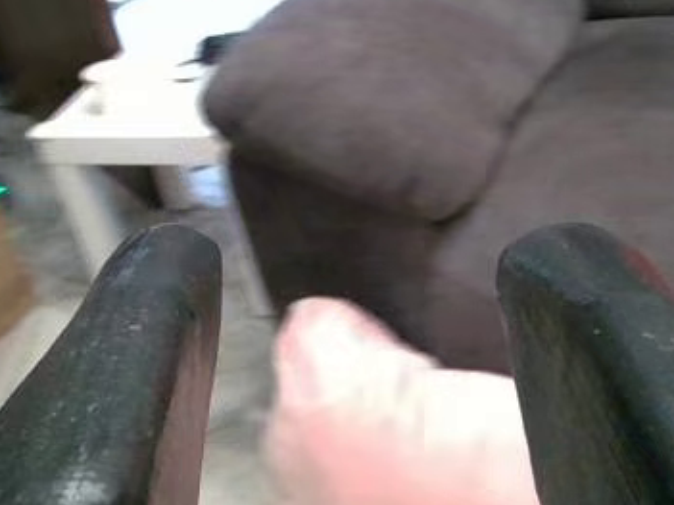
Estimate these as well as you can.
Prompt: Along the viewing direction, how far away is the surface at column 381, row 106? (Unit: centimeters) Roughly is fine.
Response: 65 centimeters

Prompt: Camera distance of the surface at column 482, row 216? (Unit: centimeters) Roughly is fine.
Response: 70 centimeters

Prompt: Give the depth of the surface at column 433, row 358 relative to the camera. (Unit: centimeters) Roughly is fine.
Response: 75 centimeters

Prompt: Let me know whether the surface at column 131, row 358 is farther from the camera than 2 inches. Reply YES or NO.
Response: YES

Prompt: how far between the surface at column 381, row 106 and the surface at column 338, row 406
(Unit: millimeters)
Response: 275 millimeters

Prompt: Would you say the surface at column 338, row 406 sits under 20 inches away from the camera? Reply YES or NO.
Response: NO

